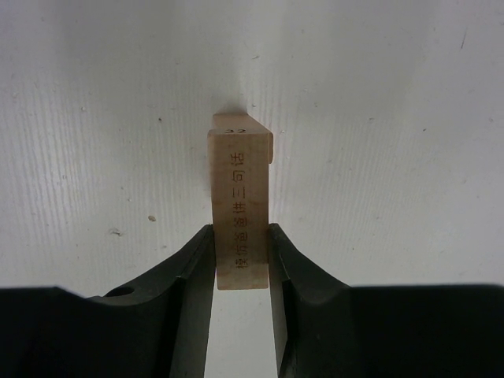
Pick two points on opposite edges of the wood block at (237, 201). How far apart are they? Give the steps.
Physical size ≈ 2.5 cm
Endpoints: (212, 201), (268, 201)
Size in pixels = 268 − 212 = 56 px
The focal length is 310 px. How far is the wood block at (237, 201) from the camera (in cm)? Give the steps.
Depth = focal length × physical size / size in pixels = 310 × 2.5 / 56 = 13.8 cm
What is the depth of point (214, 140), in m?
0.13
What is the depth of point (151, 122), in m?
0.20
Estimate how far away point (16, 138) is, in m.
0.19
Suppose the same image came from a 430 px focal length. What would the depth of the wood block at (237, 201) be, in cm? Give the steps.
Depth = focal length × physical size / size in pixels = 430 × 2.5 / 56 = 19.2 cm
